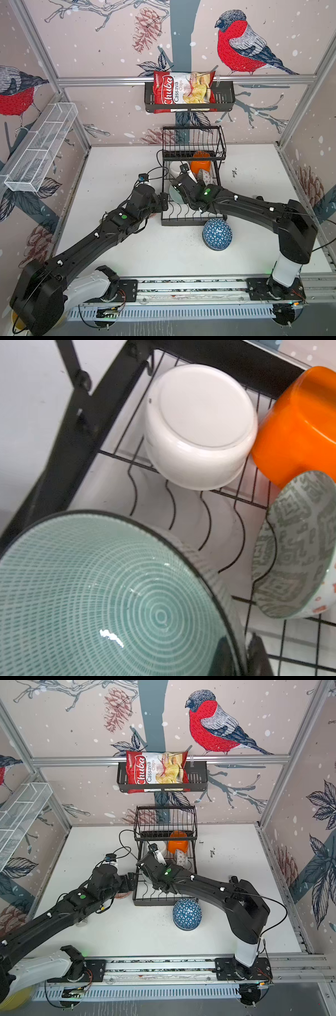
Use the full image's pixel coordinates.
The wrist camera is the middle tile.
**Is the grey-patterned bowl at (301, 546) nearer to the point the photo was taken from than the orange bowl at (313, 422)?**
Nope.

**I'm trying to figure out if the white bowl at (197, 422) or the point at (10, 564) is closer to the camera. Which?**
The point at (10, 564).

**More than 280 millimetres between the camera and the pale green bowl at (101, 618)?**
Nope.

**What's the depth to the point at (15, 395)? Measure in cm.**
Around 31.0 centimetres.

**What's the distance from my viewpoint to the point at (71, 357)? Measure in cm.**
Around 16.7 centimetres.

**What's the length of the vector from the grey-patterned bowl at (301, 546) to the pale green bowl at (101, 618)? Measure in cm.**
Around 18.5 centimetres.

